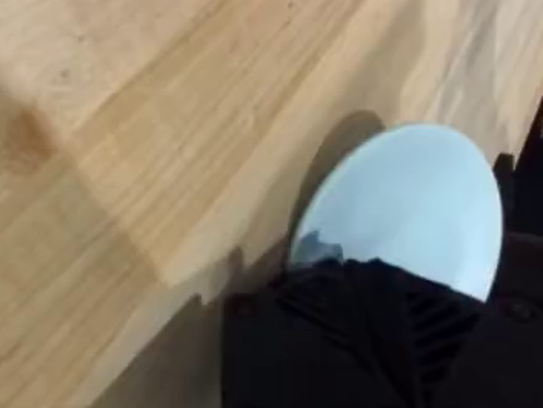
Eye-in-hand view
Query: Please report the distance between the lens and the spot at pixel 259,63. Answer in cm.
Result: 16.3
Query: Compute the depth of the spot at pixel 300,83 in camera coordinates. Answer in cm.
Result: 18.5
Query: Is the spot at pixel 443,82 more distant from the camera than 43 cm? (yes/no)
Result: No
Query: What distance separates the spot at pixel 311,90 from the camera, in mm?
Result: 192
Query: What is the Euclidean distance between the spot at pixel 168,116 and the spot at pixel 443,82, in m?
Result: 0.226
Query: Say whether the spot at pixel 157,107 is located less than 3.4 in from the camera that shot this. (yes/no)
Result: No
